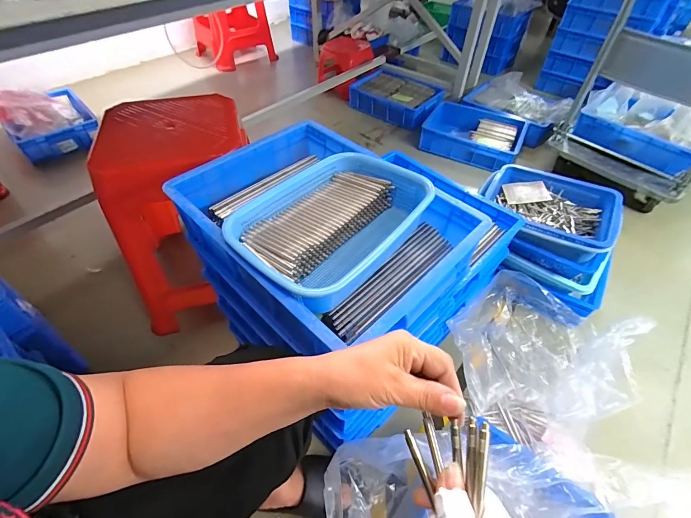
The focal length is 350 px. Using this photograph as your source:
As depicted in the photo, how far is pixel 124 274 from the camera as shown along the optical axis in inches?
40.57

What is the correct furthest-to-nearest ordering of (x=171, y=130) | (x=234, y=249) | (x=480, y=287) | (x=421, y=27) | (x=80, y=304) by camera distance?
(x=421, y=27)
(x=80, y=304)
(x=480, y=287)
(x=171, y=130)
(x=234, y=249)

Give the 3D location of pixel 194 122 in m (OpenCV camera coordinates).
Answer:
(-0.326, -0.295, 0.746)

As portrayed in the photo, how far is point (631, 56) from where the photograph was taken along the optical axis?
1.09m

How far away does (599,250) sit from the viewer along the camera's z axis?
80.6cm

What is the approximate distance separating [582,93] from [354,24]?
1.26 meters

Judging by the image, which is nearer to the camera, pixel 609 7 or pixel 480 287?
pixel 480 287

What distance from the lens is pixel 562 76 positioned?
6.156 feet

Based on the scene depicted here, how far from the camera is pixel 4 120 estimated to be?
1.25 meters

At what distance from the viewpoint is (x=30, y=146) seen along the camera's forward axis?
1.28 m

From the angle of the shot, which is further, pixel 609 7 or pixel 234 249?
pixel 609 7

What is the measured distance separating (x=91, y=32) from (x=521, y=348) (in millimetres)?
1067

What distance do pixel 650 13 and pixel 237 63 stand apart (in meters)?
2.10

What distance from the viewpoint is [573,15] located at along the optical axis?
1.71 metres

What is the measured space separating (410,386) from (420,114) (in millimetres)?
1597

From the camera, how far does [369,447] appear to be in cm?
54.5

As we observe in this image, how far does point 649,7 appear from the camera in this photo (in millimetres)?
1536

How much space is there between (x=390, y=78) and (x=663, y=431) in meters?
1.77

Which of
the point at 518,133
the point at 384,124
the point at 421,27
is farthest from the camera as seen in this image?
the point at 421,27

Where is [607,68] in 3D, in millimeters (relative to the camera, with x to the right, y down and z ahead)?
(864, -627, 1140)

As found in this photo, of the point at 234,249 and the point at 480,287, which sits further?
the point at 480,287

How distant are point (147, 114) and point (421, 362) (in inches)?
30.76

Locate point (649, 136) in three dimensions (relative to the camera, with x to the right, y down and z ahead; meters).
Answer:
(1.040, -0.418, 1.182)
